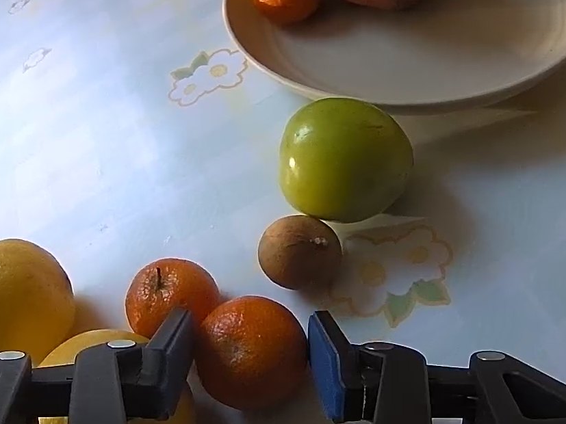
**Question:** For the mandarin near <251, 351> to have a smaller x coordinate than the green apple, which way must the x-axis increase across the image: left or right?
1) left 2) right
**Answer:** 2

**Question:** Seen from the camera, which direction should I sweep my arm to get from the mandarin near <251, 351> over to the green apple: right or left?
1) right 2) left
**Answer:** 1

